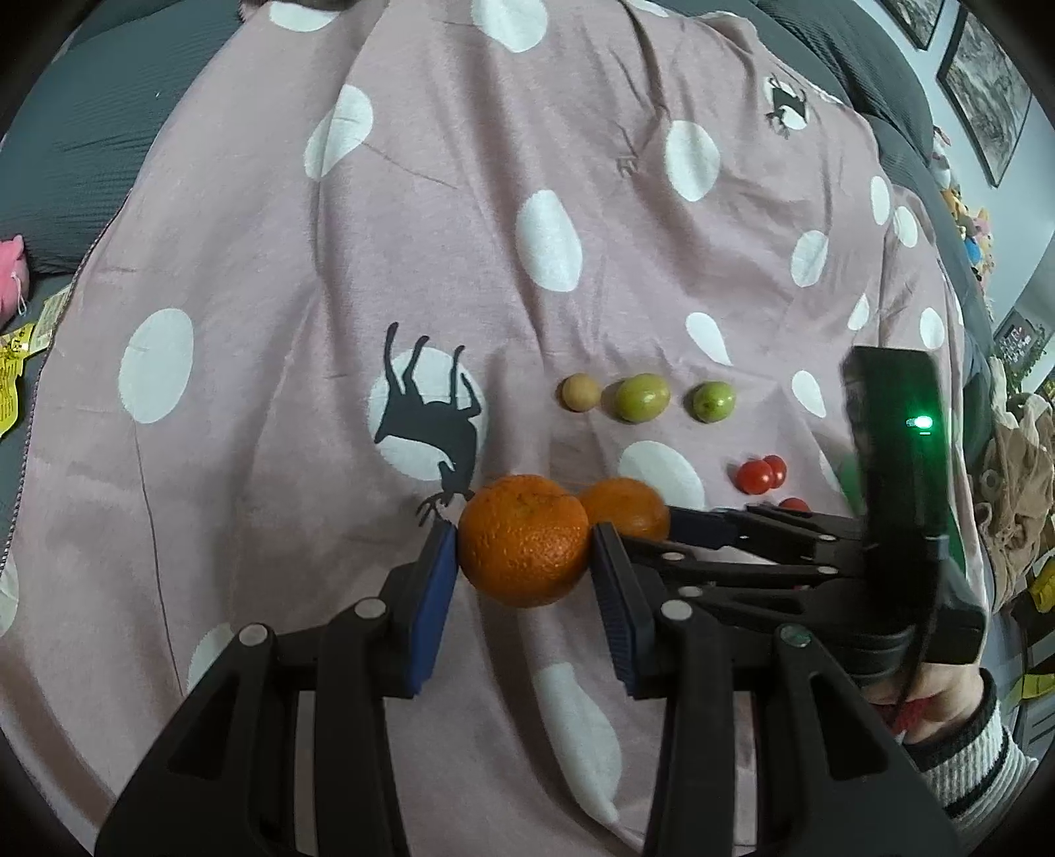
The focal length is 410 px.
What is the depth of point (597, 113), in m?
0.239
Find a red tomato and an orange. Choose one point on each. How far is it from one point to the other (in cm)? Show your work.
Red tomato: at (756, 474), depth ≈ 26.8 cm
Orange: at (521, 531), depth ≈ 10.7 cm
Difference across the image ≈ 17.3 cm
Depth difference = 26.8 - 10.7 = 16.1 cm
Distance = sqrt(difference across the image^2 + depth difference^2) = sqrt(17.3^2 + 16.1^2) = 23.6 cm
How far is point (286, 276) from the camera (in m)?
0.185
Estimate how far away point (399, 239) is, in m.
0.197
